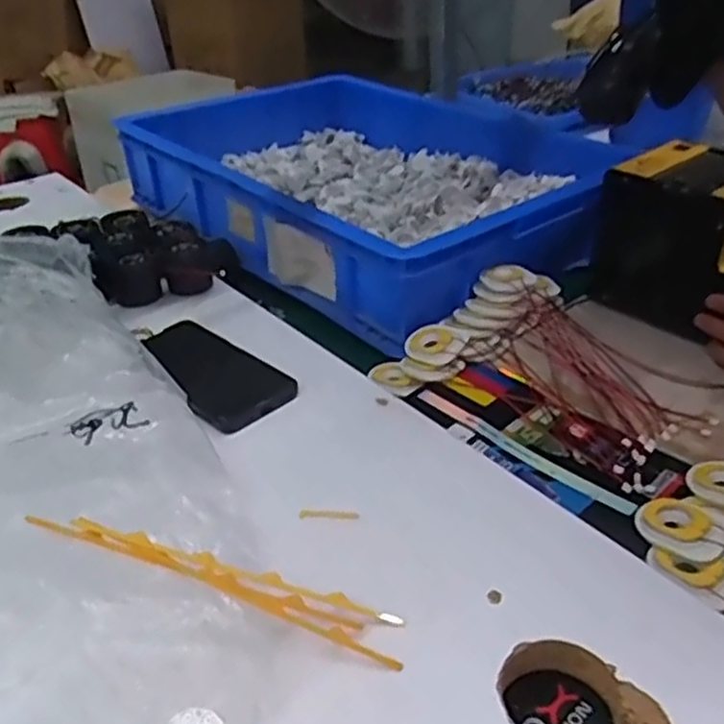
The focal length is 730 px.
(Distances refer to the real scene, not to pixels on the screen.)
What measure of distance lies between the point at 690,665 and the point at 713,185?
1.727 feet

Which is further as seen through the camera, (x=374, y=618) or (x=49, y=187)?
(x=49, y=187)

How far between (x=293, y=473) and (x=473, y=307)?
27.8cm

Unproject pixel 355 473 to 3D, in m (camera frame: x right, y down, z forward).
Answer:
(-0.004, 0.080, 0.523)

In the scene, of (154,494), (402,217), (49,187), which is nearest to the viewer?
(154,494)

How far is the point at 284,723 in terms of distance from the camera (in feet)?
1.15

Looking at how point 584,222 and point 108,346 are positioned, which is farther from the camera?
point 584,222

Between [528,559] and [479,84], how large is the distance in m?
1.18

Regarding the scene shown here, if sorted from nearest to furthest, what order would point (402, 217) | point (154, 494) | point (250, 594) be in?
point (250, 594), point (154, 494), point (402, 217)

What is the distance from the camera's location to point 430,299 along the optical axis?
0.73m

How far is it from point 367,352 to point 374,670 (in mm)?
382

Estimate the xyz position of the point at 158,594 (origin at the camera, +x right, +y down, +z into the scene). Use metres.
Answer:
(-0.107, 0.122, 0.385)

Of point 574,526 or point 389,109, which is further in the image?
point 389,109

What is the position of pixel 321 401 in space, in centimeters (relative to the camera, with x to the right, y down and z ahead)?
(-3.3, 3.3, 59.7)

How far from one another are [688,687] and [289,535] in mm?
238

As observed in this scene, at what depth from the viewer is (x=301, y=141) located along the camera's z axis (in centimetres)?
118.3

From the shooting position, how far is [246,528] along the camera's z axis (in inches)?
17.89

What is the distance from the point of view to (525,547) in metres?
0.46

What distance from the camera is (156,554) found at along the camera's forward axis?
40.4 centimetres

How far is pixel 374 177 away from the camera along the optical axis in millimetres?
1082

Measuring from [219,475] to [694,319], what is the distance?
47.1 cm

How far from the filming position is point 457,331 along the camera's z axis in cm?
68.6

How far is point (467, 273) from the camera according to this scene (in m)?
0.73
